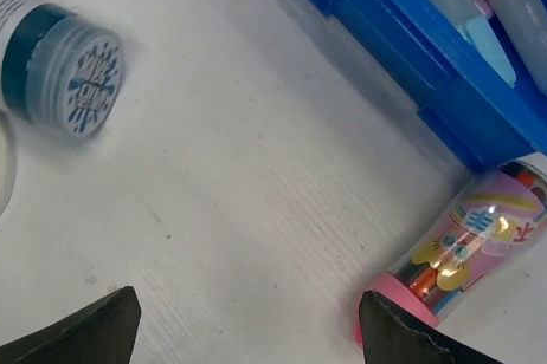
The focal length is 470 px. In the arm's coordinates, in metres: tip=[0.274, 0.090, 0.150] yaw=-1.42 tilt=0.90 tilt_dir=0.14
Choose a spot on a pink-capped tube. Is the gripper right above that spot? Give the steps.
Pink-capped tube: pixel (474, 247)
Going straight down, the gripper lands at: (254, 278)
Gap right in the picture ≈ 0.116 m
Gap up in the picture ≈ 0.020 m
Picture right, in the arm's axes = (cos(yaw), sin(yaw)) = (cos(-1.42), sin(-1.42)) = (0.150, -0.989)
Picture up, in the arm's axes = (-sin(yaw), cos(yaw)) = (0.989, 0.150)
Move = gap right × picture right + gap up × picture up = 0.116 × (0.150, -0.989) + 0.020 × (0.989, 0.150) = (0.037, -0.112) m
Goal = tip + move = (0.274, 0.090) + (0.037, -0.112) = (0.311, -0.022) m
Distance to move = √(0.037² + (-0.112)²) = 0.118 m
Lined up (within 0.02 m)? 0.118 ≥ 0.02, so no
